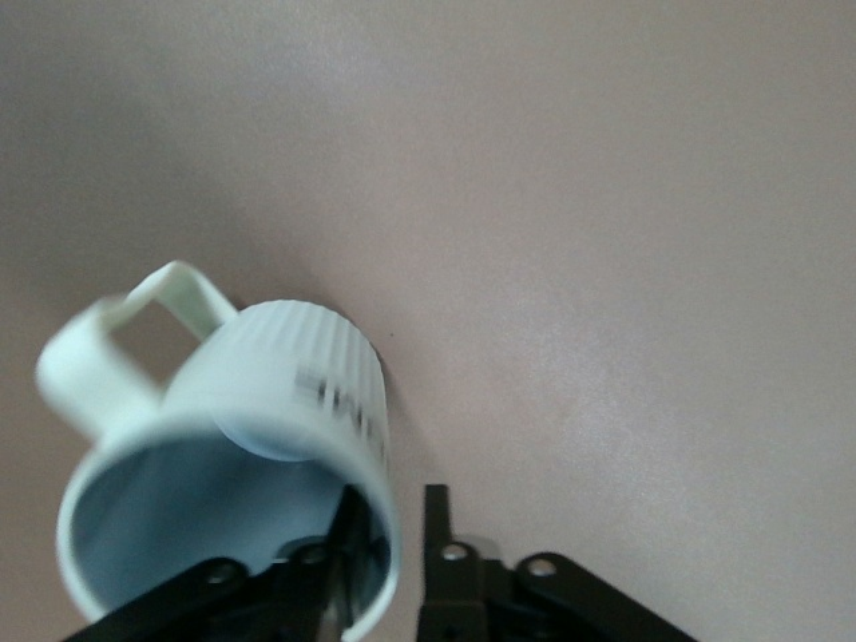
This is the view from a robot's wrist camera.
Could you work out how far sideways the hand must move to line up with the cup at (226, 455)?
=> 2.6 inches to the left
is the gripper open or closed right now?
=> the gripper is open.
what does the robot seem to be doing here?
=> picking up a mug
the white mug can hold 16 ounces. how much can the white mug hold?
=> 16 ounces
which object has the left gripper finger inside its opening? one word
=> mug
